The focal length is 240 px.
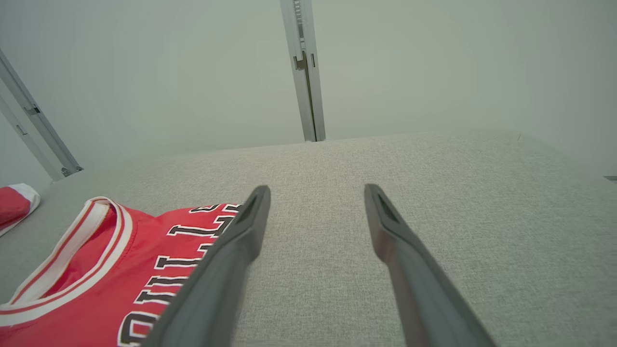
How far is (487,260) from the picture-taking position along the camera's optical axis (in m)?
0.213

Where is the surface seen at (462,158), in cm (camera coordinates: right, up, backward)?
(23.3, 2.0, -35.8)

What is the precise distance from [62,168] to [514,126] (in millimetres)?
1629

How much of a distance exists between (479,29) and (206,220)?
75.7 centimetres

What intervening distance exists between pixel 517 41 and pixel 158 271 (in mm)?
882

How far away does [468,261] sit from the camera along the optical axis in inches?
8.46

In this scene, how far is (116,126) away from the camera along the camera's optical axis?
0.852 meters

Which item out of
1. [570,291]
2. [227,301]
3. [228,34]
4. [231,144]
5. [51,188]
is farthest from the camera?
[231,144]

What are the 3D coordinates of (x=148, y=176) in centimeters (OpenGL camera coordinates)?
(-30.5, -0.9, -45.1)

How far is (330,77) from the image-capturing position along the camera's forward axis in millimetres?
691

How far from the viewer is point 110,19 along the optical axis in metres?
0.665

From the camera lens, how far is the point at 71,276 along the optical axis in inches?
9.29

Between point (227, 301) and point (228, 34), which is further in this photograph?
point (228, 34)

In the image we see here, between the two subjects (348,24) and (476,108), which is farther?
(476,108)

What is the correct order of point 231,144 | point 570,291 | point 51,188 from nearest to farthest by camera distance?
point 570,291 → point 51,188 → point 231,144

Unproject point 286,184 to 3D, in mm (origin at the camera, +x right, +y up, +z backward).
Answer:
(-32, -18, -353)

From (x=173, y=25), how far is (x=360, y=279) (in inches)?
31.63

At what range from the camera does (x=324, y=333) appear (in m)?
0.186

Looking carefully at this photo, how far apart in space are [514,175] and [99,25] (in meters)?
1.062

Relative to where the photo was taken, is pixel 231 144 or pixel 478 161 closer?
pixel 478 161

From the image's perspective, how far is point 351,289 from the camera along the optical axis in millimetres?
209

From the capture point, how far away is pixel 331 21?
617 mm

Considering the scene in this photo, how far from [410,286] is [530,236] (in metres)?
0.254
